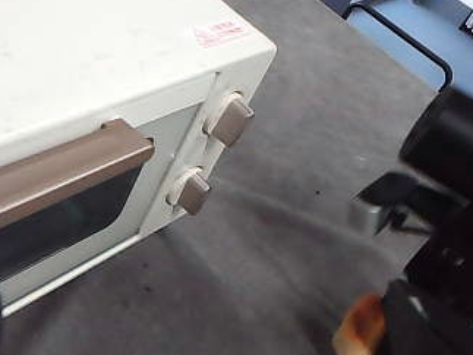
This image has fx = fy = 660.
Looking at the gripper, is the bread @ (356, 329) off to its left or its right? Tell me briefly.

To line up with the bread @ (356, 329), the gripper must shift right.

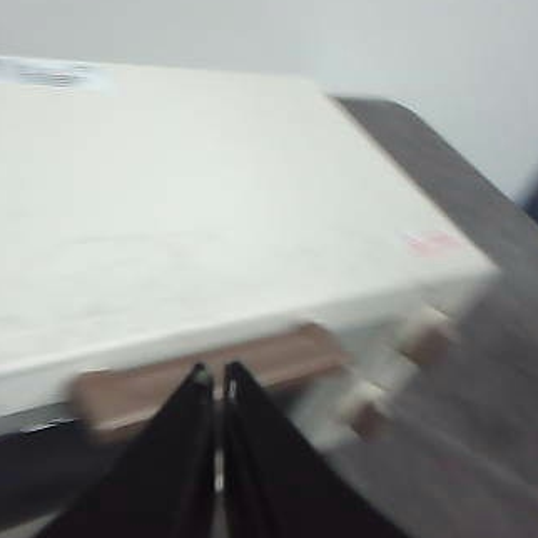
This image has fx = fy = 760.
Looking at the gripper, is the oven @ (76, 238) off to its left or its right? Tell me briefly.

To line up with the oven @ (76, 238), the gripper must shift left.

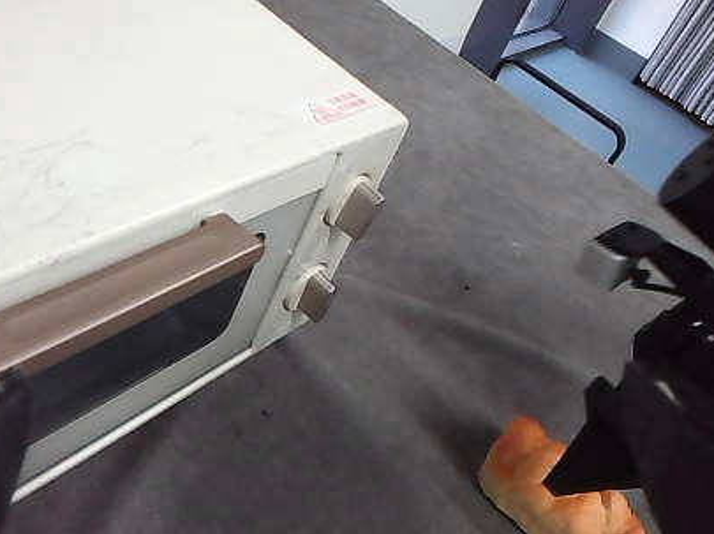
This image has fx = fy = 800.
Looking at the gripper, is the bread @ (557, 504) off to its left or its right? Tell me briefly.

To line up with the bread @ (557, 504), the gripper must shift right.

